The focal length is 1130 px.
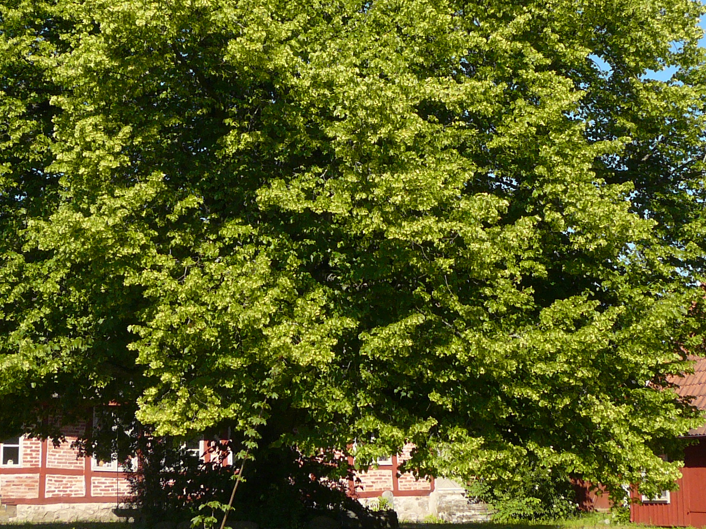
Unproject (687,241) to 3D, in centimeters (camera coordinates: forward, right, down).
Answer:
(1739, 515, -36)

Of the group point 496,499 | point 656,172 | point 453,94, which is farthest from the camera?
point 496,499

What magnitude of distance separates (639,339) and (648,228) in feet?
5.14

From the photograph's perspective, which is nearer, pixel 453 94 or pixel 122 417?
pixel 453 94

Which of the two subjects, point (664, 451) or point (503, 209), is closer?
point (503, 209)

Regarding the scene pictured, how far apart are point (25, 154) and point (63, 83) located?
6.27ft

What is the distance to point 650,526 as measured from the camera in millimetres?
28364

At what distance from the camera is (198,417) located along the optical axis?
14.8 m

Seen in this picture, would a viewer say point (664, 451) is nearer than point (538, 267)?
No

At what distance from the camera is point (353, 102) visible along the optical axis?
13989 millimetres

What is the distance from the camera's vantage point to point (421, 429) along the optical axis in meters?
15.0

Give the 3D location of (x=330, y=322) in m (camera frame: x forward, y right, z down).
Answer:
(14.11, -0.28, 0.72)

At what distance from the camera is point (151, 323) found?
14.5 m

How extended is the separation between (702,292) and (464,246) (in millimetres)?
4989

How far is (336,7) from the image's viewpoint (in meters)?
16.0

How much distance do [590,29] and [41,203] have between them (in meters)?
8.69

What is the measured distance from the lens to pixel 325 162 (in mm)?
15834

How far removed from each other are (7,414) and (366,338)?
7.53 m

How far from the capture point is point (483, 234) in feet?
46.0

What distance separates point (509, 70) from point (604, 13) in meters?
1.79

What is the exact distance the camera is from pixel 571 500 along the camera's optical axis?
1154 inches

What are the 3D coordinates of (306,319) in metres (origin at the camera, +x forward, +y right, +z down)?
(14.05, -0.57, 0.67)

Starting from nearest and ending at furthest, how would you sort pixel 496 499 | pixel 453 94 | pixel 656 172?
pixel 453 94, pixel 656 172, pixel 496 499
